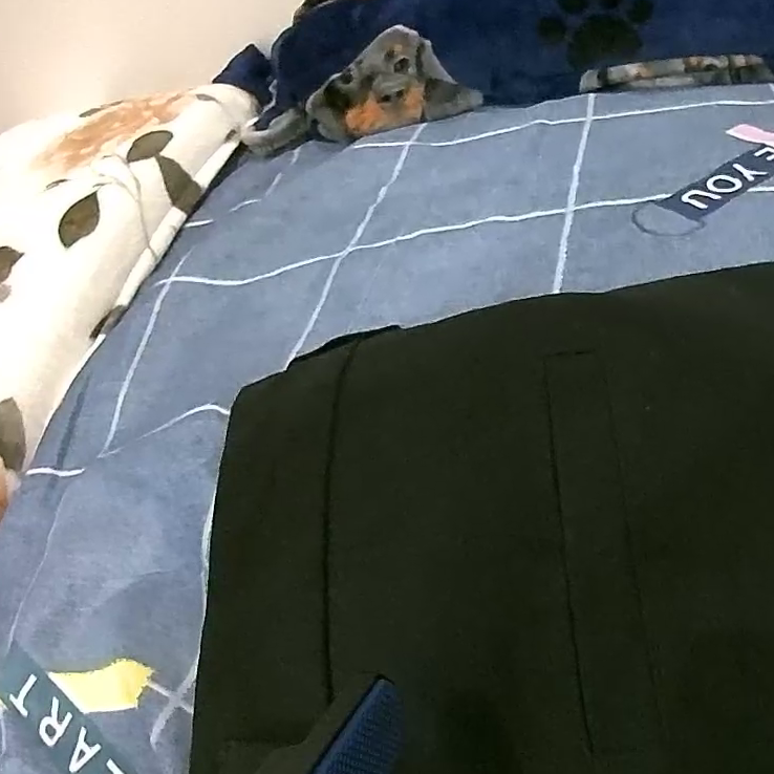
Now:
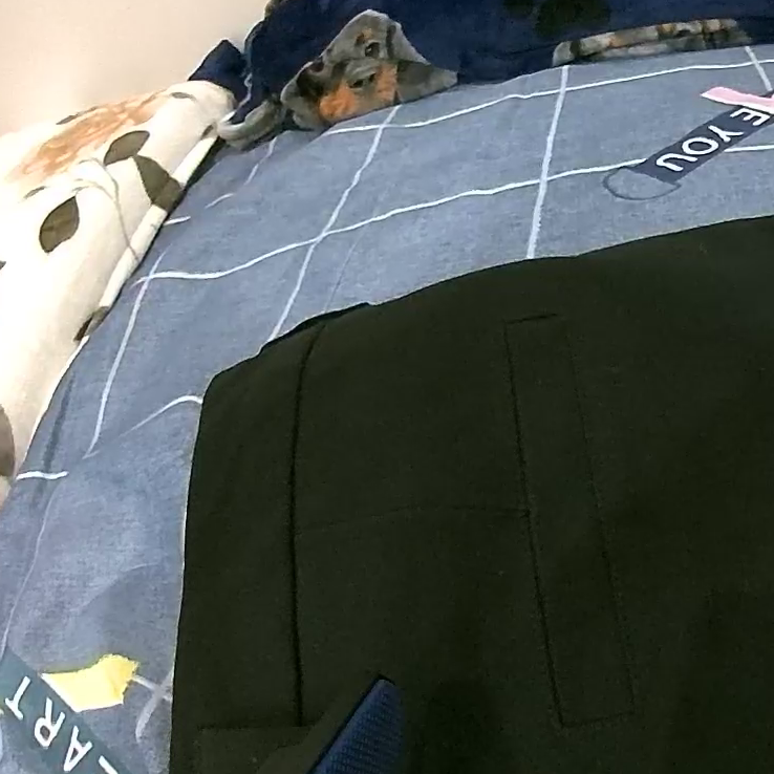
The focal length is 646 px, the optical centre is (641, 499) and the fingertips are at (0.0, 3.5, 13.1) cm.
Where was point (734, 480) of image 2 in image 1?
[761, 521]
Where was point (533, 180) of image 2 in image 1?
[560, 209]
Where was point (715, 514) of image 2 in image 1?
[743, 552]
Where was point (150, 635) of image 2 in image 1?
[166, 642]
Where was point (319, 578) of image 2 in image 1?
[353, 597]
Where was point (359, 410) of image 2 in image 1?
[396, 433]
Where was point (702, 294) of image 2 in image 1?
[732, 337]
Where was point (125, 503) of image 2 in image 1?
[143, 507]
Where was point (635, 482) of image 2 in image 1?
[666, 518]
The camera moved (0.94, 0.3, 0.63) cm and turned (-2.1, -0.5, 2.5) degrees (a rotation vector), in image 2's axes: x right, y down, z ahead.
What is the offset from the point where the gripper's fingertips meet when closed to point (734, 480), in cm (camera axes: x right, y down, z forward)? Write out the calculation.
In image 1: (761, 521)
Lens distortion: small
Corrected for the turn = (761, 521) rotated by (2.1, 0.5, -2.5) degrees = (767, 492)
Parallax in x = 767 - 734 = 33 px
Pixels from centre = 767 - 641 = 126 px
Depth = (focal length * move right - pixels from centre * move ahead) / parallax = (646 * 0.94 - 126 * 0.63) / 33 = (607.24 - 79.38) / 33 = 527.86 / 33 = 16.0 cm
Right of the camera = (x - centre x) * depth / focal length = (734 - 641) * 16.0 / 646 = 2.3 cm
Down from the camera = (y - centre y) * depth / focal length = (480 - 499) * 16.0 / 646 = -0.5 cm
Offset = (right, down, depth) - fingertips = (2.3, -0.5, 16.0) - (0.0, 3.5, 13.1) = (2.3, -4.0, 2.9) cm
Between the fingers? no
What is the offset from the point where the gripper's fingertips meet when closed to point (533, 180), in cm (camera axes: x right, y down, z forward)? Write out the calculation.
In image 1: (560, 209)
Lens distortion: too large to triangulate
Estimated depth ~ 28.5 cm
Right of the camera ~ -5.3 cm
Down from the camera ~ -15.5 cm
Offset = (right, down, depth) - fingertips = (-5.3, -15.5, 28.5) - (0.0, 3.5, 13.1) = (-5.3, -19.0, 15.4) cm
Between the fingers? no
